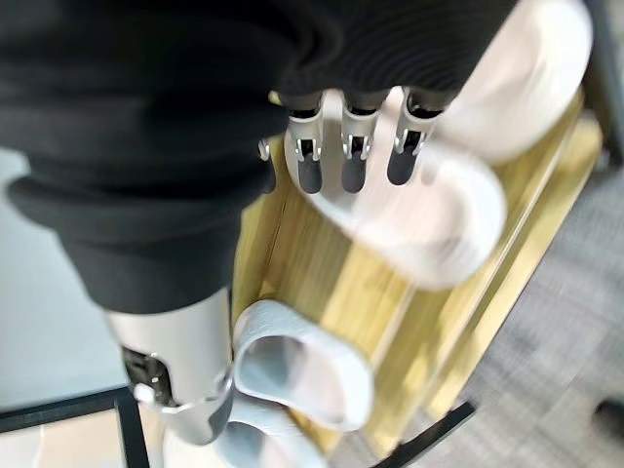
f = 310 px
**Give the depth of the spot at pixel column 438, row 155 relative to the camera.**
Looks like 22.6cm.

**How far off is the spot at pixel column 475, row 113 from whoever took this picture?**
That's 21.2cm.

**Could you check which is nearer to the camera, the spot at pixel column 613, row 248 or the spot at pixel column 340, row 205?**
It looks like the spot at pixel column 340, row 205 is nearer.

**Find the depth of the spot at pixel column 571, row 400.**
Looks like 49.5cm.

